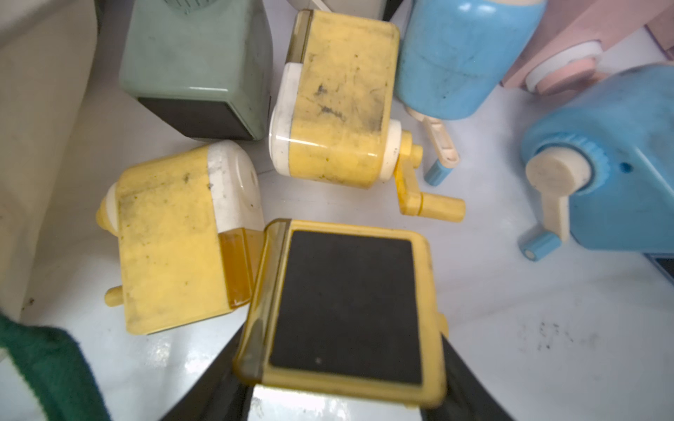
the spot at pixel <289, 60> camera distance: 12.6cm
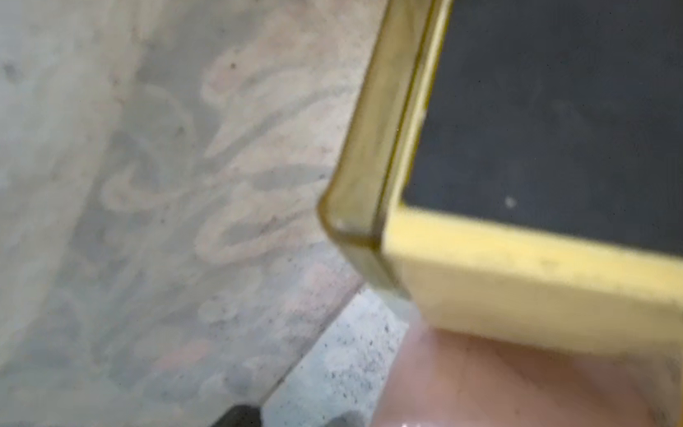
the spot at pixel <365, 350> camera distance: 20.4cm
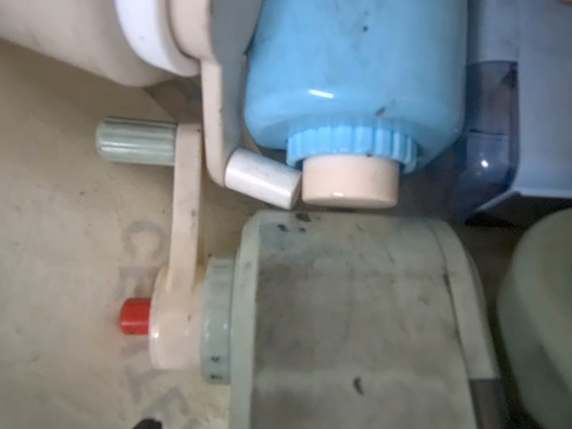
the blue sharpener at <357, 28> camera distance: 8.8cm
